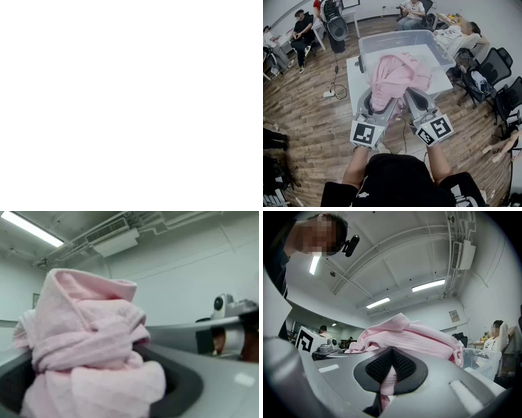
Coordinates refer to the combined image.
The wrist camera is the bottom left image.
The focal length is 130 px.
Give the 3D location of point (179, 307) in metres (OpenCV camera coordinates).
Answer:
(0.928, -0.098, 2.556)

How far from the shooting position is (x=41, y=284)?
114.00 inches

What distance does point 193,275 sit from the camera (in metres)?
2.46

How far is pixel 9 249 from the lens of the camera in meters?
1.78

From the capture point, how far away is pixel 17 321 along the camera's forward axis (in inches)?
88.99

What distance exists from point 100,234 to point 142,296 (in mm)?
1474

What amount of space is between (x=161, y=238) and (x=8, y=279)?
3.52 m

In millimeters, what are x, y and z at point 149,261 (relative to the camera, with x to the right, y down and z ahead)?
(463, -1063, 2700)

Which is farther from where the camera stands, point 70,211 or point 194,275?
point 194,275

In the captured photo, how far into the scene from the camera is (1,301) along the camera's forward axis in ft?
6.23

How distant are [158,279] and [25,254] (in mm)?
2933

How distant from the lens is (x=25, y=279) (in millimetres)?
2454

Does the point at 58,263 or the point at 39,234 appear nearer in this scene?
the point at 39,234

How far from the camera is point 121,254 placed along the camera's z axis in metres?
2.88

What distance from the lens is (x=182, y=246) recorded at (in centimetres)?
248.2

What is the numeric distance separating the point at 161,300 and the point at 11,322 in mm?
3146

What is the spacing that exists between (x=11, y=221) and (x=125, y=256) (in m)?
2.38

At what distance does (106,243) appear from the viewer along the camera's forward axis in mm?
2271

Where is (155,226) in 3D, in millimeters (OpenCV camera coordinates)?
(558, -1531, 2134)

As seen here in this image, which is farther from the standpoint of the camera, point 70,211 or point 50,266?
point 50,266

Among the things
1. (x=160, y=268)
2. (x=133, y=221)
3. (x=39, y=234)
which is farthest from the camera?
(x=160, y=268)

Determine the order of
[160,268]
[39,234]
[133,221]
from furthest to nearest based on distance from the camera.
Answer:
[160,268]
[133,221]
[39,234]

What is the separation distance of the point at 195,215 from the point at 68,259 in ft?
10.87
